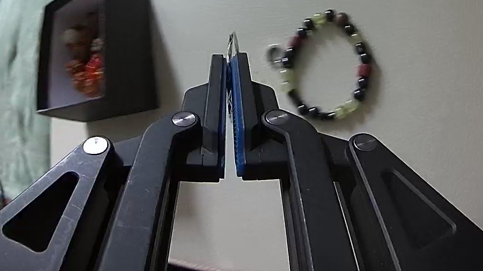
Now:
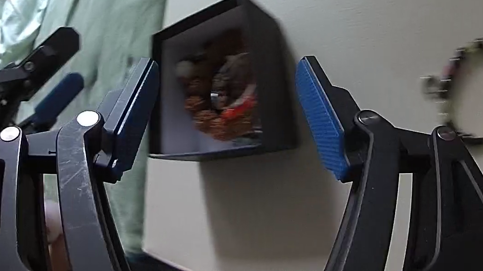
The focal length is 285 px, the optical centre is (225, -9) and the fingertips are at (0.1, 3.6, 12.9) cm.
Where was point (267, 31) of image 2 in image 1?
[131, 1]
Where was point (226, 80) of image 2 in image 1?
[101, 44]
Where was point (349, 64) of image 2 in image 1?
[210, 32]
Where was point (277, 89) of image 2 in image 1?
[136, 52]
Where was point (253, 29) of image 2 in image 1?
out of view
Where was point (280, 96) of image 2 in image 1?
[140, 58]
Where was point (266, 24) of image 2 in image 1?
out of view
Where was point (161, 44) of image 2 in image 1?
[52, 15]
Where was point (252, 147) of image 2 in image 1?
[96, 99]
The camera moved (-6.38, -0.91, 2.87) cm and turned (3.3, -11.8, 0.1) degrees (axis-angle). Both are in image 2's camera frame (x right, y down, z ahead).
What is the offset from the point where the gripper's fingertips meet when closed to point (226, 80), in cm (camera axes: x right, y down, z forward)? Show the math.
Same point in image 1: (101, 44)
Lens distortion: too large to triangulate
Estimated depth ≈ 22.9 cm
Right of the camera ≈ 0.1 cm
Down from the camera ≈ 7.4 cm
From the fingertips = (right, down, depth) - fingertips = (0.1, 7.4, 22.9) - (0.1, 3.6, 12.9) = (0.0, 3.8, 10.0) cm
Would the fingertips close on that exact spot? no
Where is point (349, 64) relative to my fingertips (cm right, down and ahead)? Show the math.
Same point in image 1: (210, 32)
Lens distortion: too large to triangulate
Estimated depth ≈ 18.9 cm
Right of the camera ≈ 9.1 cm
Down from the camera ≈ 5.4 cm
From the fingertips = (right, down, depth) - fingertips = (9.1, 5.4, 18.9) - (0.1, 3.6, 12.9) = (9.0, 1.8, 6.0) cm
Would the fingertips close on that exact spot? no
